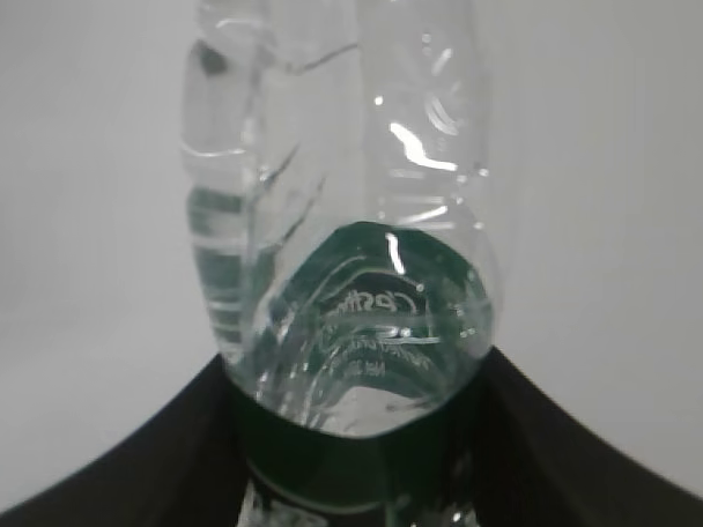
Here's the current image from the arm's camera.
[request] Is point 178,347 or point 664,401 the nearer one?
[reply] point 664,401
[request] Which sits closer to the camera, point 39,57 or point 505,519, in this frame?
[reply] point 505,519
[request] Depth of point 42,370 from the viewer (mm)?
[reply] about 285 mm
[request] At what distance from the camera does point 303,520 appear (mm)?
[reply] about 101 mm
